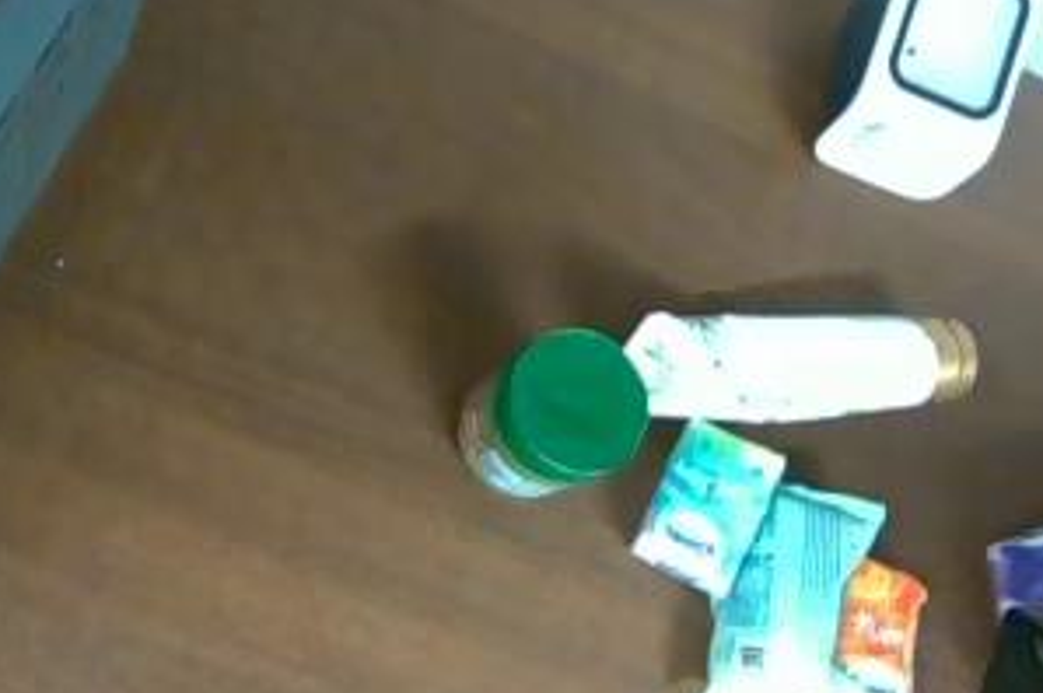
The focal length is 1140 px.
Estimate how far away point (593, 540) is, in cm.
57.3
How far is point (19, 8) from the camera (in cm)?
29.1
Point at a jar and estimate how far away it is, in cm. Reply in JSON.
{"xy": [554, 411], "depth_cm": 50.2}
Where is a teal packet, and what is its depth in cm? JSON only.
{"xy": [719, 484], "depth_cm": 56.1}
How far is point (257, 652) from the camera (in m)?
0.515
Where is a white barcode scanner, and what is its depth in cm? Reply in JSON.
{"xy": [936, 36], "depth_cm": 64.2}
